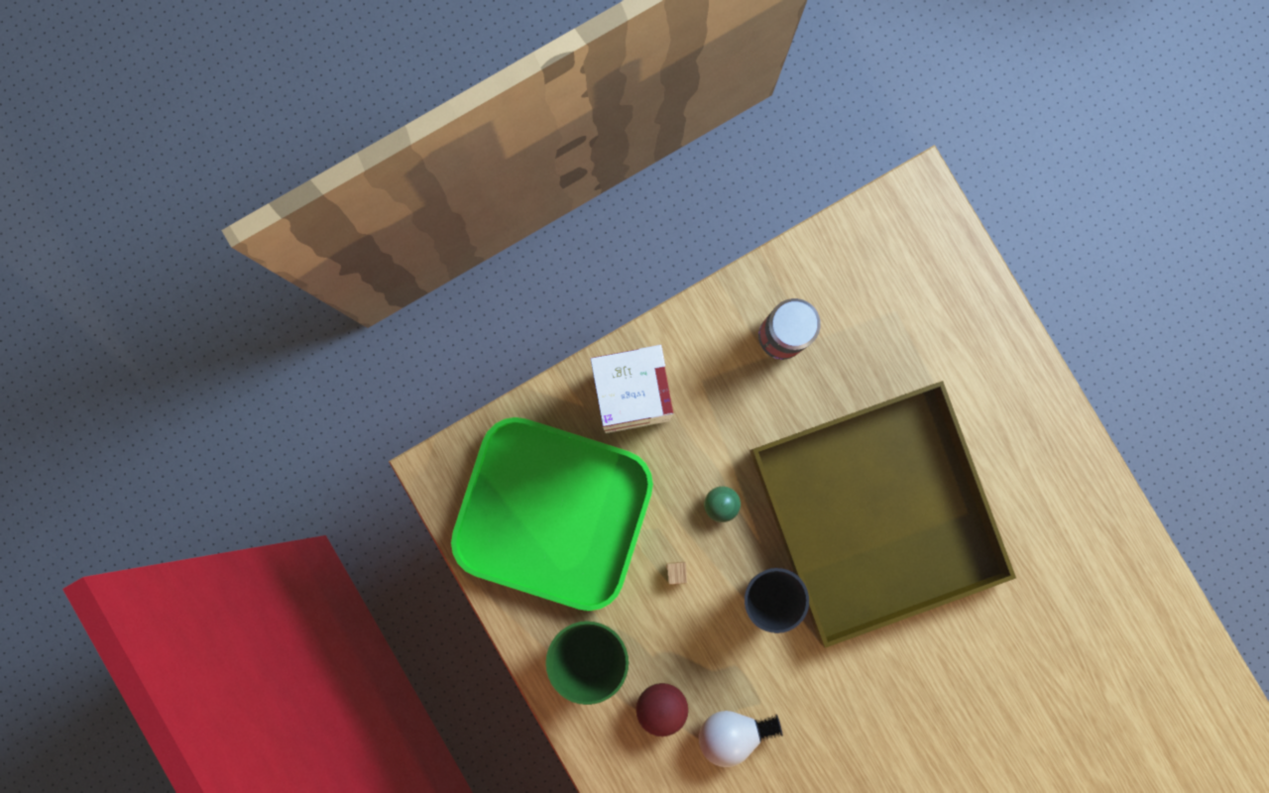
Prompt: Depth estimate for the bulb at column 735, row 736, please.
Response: From the lens, the bulb at column 735, row 736 is about 1.61 meters away.

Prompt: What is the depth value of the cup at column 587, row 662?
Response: The range from the camera to the cup at column 587, row 662 is 1.67 meters.

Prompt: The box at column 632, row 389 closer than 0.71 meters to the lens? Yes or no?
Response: no

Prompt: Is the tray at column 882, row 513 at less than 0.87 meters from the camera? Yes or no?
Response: no

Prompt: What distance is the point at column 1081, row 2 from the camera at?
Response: The point at column 1081, row 2 has a depth from the camera of 2.38 meters.

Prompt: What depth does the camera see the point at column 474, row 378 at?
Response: In camera coordinates, the point at column 474, row 378 has a depth of 2.35 meters.

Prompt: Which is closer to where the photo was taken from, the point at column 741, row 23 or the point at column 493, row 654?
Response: Weighing the point at column 741, row 23 against the point at column 493, row 654 for camera distance, the nearer is the point at column 741, row 23.

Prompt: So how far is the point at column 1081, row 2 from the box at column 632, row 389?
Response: From the point at column 1081, row 2 to the box at column 632, row 389 it is 1.28 meters.

